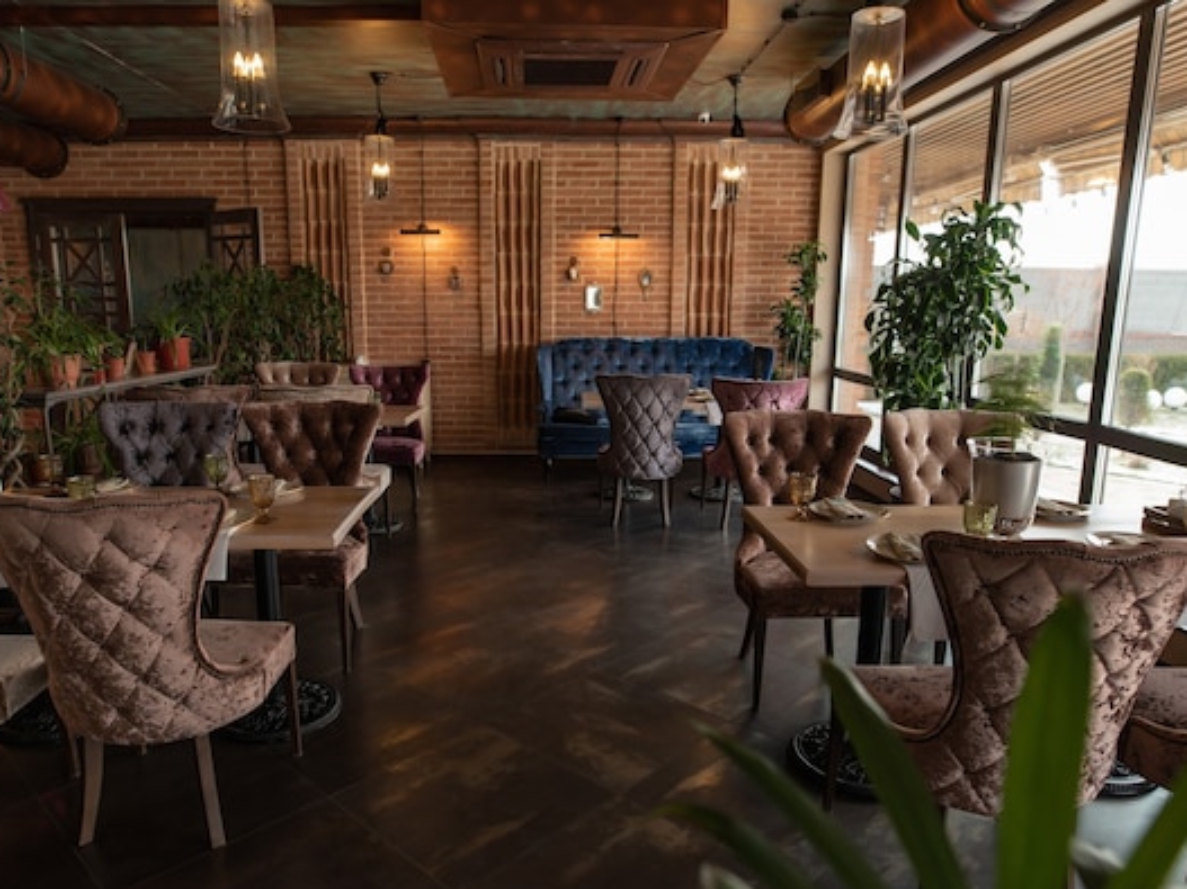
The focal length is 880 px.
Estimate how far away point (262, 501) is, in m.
2.779
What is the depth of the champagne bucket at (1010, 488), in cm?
254.9
